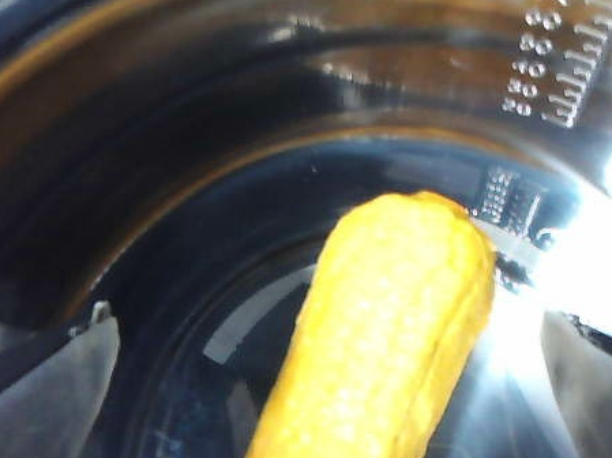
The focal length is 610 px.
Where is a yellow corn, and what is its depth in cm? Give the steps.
Location: (393, 316)
Edge pixels: (289, 348), (443, 407)
Apparent span = √((443 − 289)² + (407 − 348)²) = 165 px
Actual span ≈ 3.5 cm
Distance = focal length × actual span ÷ apparent span = 610 × 3.5 ÷ 165 = 12.9 cm
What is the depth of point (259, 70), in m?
0.151
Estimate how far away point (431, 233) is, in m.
0.131
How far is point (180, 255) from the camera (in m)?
0.177
